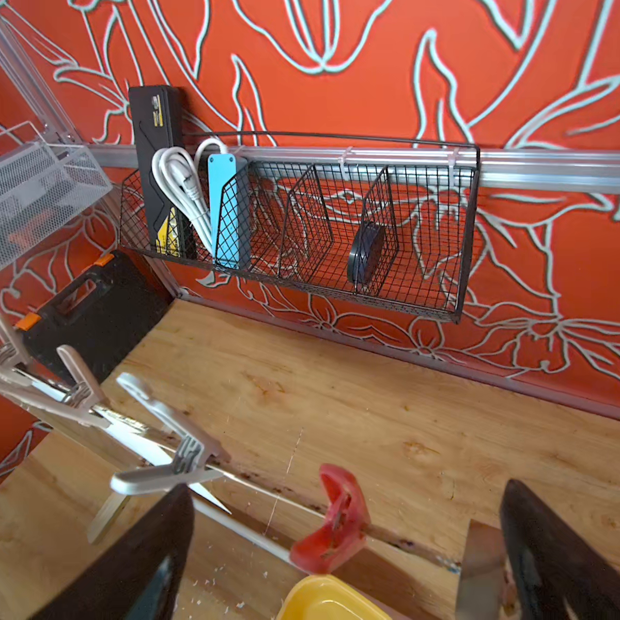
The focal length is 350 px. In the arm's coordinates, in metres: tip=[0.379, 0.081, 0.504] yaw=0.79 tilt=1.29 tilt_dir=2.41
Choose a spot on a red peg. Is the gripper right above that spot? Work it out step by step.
Red peg: pixel (335, 523)
Going straight down, the gripper lands at: (369, 544)
Gap right in the image ≈ -0.011 m
Gap up in the image ≈ 0.004 m
Image right, in the arm's axes = (cos(yaw), sin(yaw)) = (cos(0.79), sin(0.79)) = (0.704, 0.710)
Image up, in the arm's axes = (-sin(yaw), cos(yaw)) = (-0.710, 0.704)
Move = gap right × image right + gap up × image up = -0.011 × (0.704, 0.710) + 0.004 × (-0.710, 0.704) = (-0.011, -0.005) m
Goal = tip + move = (0.379, 0.081) + (-0.011, -0.005) = (0.368, 0.076) m
Distance to move = √((-0.011)² + (-0.005)²) = 0.012 m
Lined up (within 0.02 m)? 0.012 < 0.02, so yes
